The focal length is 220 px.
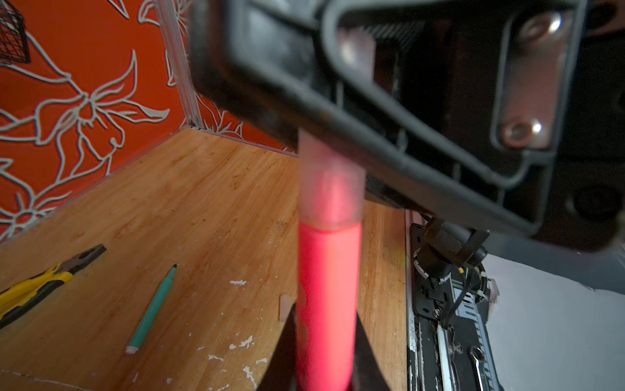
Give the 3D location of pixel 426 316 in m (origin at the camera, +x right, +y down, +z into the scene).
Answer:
(0.185, 0.204, 0.372)

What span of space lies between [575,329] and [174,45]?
109.2 cm

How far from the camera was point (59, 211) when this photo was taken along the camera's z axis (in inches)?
17.56

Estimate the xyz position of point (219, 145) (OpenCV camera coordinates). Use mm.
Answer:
(-299, -120, 666)

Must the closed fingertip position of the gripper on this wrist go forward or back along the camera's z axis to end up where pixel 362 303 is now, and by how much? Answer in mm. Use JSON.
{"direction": "forward", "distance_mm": 287}

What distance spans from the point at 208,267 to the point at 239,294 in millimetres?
78

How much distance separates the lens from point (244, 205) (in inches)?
20.10

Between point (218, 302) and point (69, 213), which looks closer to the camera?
point (218, 302)

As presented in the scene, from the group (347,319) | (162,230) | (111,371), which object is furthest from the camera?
(162,230)

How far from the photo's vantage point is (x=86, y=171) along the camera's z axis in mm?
511

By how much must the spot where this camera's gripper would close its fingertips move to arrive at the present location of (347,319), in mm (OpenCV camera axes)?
(8, -20, -40)

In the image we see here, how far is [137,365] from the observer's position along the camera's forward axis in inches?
11.61

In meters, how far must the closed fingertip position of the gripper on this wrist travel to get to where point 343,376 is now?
0.036

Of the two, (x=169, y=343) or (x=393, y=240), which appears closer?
(x=169, y=343)

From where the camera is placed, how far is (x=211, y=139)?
0.683m

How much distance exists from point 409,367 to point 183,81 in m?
0.873

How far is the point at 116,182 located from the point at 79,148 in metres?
0.094

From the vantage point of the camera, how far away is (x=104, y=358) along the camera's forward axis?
0.970ft

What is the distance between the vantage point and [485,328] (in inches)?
14.70

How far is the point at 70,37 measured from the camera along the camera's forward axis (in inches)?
17.03

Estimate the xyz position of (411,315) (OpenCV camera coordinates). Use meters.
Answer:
(0.161, 0.205, 0.378)

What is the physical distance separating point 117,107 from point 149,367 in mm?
551

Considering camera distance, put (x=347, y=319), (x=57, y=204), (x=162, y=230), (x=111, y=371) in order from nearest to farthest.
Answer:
1. (x=347, y=319)
2. (x=111, y=371)
3. (x=162, y=230)
4. (x=57, y=204)

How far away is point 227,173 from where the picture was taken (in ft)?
1.908

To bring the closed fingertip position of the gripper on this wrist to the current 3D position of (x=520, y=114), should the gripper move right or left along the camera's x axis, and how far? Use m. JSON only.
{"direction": "right", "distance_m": 0.052}

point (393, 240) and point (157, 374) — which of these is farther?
point (393, 240)

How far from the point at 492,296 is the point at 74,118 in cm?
91.4
